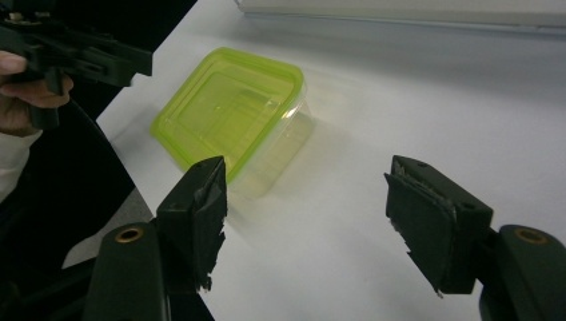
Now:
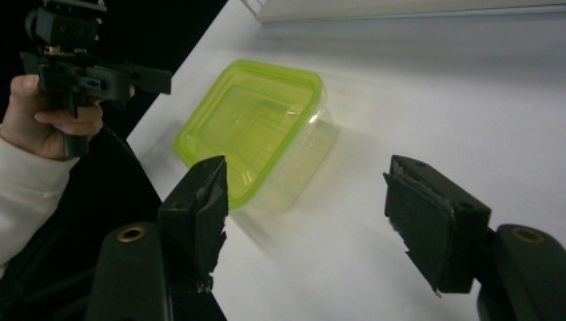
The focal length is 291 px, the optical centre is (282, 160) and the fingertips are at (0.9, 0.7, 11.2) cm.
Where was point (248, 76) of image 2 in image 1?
[230, 65]
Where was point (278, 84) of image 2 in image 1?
[260, 75]
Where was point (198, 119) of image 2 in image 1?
[177, 104]
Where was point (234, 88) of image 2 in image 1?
[215, 76]
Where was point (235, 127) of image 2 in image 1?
[215, 114]
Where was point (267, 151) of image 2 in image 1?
[246, 139]
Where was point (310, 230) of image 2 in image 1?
[285, 214]
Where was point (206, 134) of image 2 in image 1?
[185, 119]
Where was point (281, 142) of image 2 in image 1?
[260, 131]
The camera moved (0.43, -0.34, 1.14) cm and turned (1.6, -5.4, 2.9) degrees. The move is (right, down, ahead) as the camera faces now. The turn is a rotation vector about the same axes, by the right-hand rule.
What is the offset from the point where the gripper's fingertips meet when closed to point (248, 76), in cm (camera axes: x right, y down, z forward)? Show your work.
Same point in image 1: (230, 65)
Lens distortion: small
Without the rotation = (230, 65) rotated by (-1.6, 5.4, -2.9) degrees = (254, 77)
Disparity in x = 254 − 248 = 6 px, too small to triangulate
Estimated depth ≈ 26.6 cm
Right of the camera = (x − centre x) × depth ÷ focal length = (248 − 282) × 26.6 ÷ 291 = -3.1 cm
Down from the camera = (y − centre y) × depth ÷ focal length = (76 − 160) × 26.6 ÷ 291 = -7.7 cm
From the fingertips = (right, down, depth) − fingertips = (-3.1, -7.7, 26.6) − (0.9, 0.7, 11.2) = (-4.0, -8.4, 15.4) cm
Would the fingertips close on that exact spot? no
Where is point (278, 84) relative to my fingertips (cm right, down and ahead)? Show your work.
Same point in image 1: (260, 75)
Lens distortion: small
Without the rotation = (260, 75) rotated by (-1.6, 5.4, -2.9) degrees = (284, 85)
Disparity in x = 284 − 278 = 6 px, too small to triangulate
Estimated depth ≈ 23.3 cm
Right of the camera = (x − centre x) × depth ÷ focal length = (278 − 282) × 23.3 ÷ 291 = -0.3 cm
Down from the camera = (y − centre y) × depth ÷ focal length = (84 − 160) × 23.3 ÷ 291 = -6.1 cm
From the fingertips = (right, down, depth) − fingertips = (-0.3, -6.1, 23.3) − (0.9, 0.7, 11.2) = (-1.2, -6.8, 12.1) cm
Would the fingertips close on that exact spot? no
